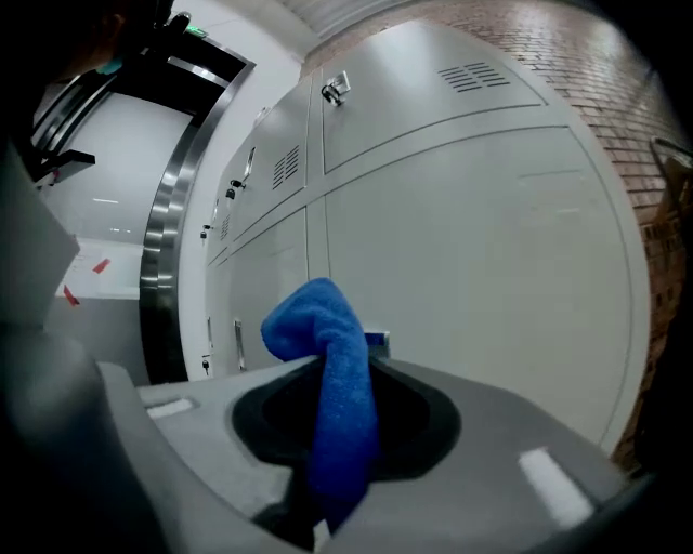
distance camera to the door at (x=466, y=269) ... 10 cm
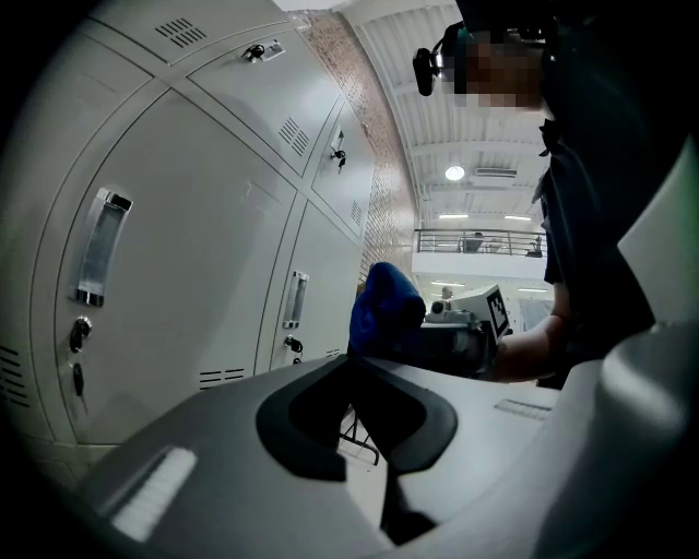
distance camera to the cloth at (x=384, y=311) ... 11 cm
